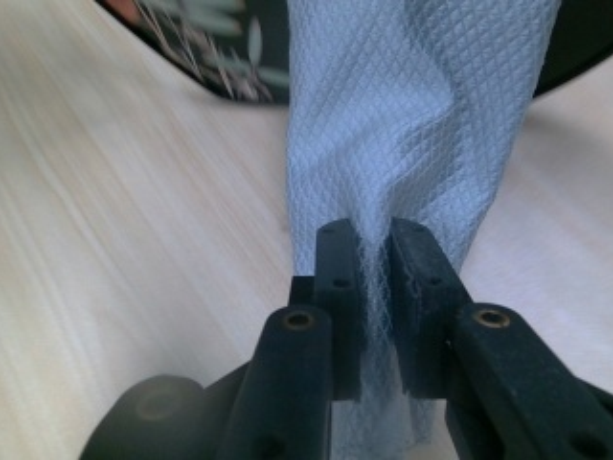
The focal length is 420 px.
Give me the range from the camera to the worktop at column 71, row 288. Give it in centimeters.

17.4 cm

How far into the scene is the plate at column 215, row 37, counting from the camera, in centimeters?

14.3 cm

At what distance from the camera does the point at column 587, row 355 appear, in centimeters?

12.4 cm

How far from the camera would you say the point at column 543, row 271 is, in centimeters?

13.3 cm

